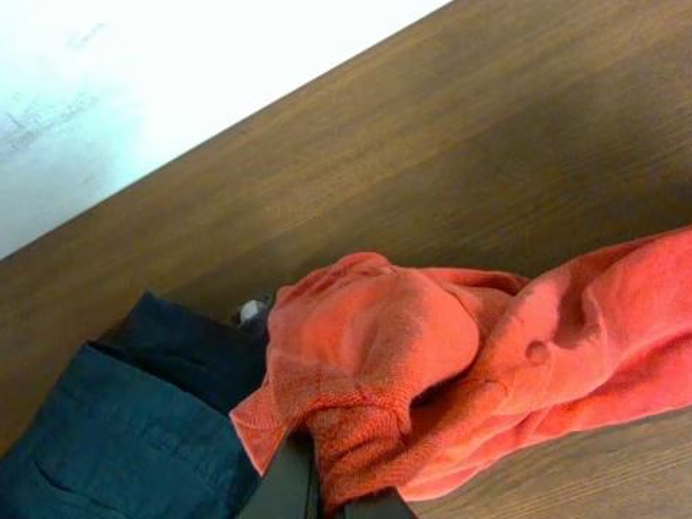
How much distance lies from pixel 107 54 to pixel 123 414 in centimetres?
29.3

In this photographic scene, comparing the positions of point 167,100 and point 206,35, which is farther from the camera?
point 167,100

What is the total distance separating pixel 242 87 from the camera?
1.548ft

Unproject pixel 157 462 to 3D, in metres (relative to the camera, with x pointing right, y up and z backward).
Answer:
(-0.128, -0.138, -0.313)

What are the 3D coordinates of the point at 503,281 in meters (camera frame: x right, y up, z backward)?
(0.116, -0.017, -0.350)

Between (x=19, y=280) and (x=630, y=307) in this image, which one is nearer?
(x=630, y=307)

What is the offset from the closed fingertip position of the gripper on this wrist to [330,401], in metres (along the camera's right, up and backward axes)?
(0.001, 0.007, 0.006)

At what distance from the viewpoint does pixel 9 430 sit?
1.599ft

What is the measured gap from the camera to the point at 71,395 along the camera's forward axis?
0.314 metres

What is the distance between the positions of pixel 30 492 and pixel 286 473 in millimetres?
345

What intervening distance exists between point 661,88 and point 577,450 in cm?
29.8

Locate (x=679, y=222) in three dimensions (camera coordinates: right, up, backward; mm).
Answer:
(252, 28, -360)

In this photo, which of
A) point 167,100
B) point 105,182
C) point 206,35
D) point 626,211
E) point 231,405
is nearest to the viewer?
point 231,405

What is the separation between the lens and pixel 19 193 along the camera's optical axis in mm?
485

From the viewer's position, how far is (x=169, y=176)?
51.8 cm

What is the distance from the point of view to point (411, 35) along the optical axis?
475 mm

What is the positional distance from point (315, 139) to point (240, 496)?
32.9 cm

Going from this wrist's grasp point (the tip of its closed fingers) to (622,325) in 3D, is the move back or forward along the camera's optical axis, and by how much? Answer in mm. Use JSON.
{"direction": "forward", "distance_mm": 205}

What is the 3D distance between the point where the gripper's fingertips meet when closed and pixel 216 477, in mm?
257

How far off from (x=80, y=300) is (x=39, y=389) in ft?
0.339

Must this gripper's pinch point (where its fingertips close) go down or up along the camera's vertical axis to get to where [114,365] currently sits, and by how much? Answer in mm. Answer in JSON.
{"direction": "down", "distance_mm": 38}

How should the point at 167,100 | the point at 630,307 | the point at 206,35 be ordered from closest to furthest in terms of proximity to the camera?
the point at 630,307 < the point at 206,35 < the point at 167,100

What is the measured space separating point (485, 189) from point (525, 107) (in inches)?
3.33

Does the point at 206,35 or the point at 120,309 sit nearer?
the point at 206,35

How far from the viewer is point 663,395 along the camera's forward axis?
12.25 inches

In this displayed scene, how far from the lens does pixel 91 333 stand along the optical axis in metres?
0.490

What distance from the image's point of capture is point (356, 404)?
0.089 metres
